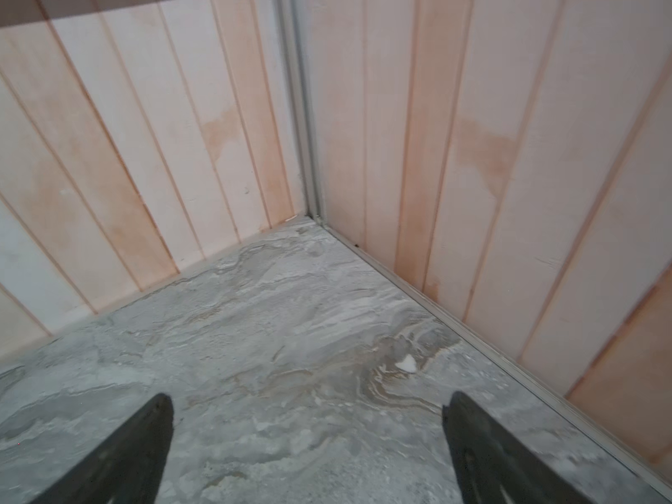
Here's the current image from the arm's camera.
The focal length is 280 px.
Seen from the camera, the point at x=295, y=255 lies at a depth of 0.455 m.
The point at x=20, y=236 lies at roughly 0.322 m from the camera.
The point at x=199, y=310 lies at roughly 0.383 m from the camera.
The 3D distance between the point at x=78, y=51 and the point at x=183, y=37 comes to 0.116 m.
